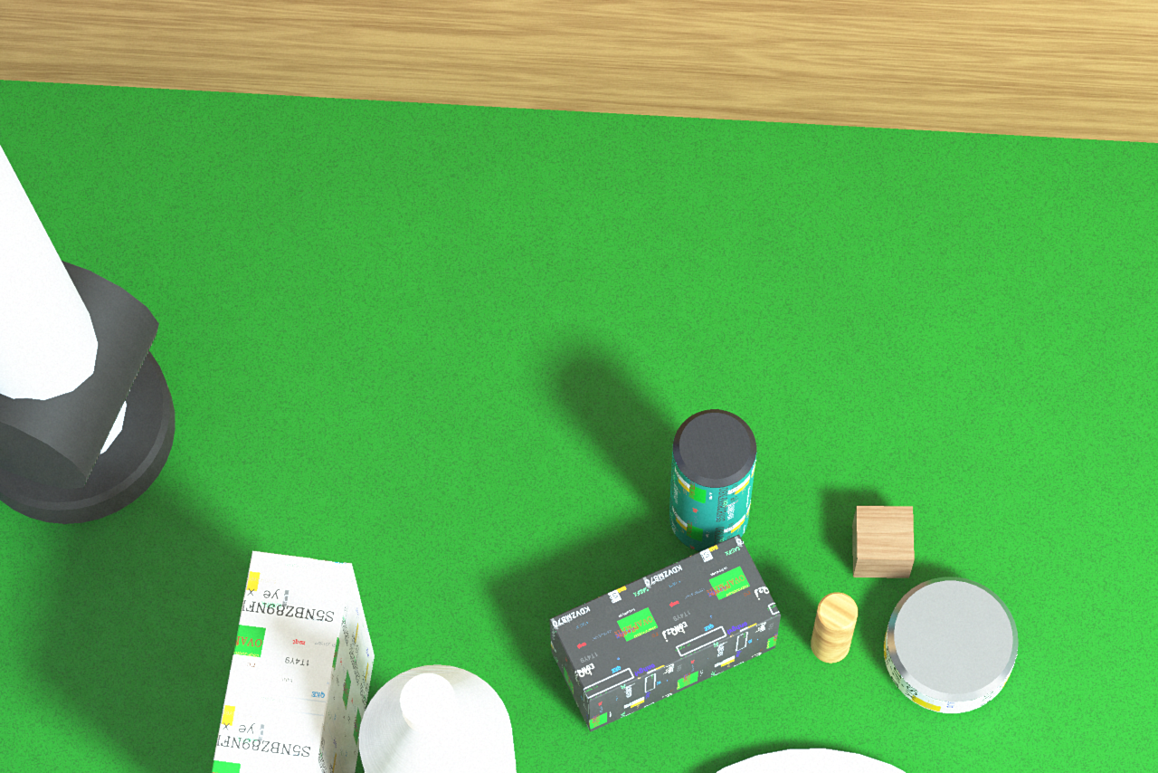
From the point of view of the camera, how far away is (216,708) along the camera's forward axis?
77.94 inches

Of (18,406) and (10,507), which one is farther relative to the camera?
(10,507)

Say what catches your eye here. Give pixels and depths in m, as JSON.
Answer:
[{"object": "can", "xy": [711, 478], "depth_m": 1.894}, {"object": "cube", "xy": [883, 541], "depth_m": 1.979}]

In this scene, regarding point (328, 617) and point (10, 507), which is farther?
point (10, 507)

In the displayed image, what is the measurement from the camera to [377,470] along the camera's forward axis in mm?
2042

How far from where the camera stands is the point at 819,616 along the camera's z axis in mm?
1924

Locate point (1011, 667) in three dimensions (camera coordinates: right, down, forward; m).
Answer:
(0.280, 0.182, 1.952)

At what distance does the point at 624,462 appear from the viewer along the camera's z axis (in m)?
2.042

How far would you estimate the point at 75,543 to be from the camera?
202.4 cm

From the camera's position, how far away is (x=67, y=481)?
1958mm

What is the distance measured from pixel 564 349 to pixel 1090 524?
0.376 meters

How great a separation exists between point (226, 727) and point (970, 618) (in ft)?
1.639

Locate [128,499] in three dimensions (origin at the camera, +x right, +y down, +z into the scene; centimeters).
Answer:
(-30.2, 7.6, 202.2)

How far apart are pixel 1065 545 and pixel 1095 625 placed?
59 millimetres

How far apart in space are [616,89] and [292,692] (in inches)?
21.33

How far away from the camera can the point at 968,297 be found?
2.085m

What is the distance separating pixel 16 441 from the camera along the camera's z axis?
1.918 m

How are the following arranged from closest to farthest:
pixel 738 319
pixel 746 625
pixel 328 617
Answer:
pixel 328 617 → pixel 746 625 → pixel 738 319
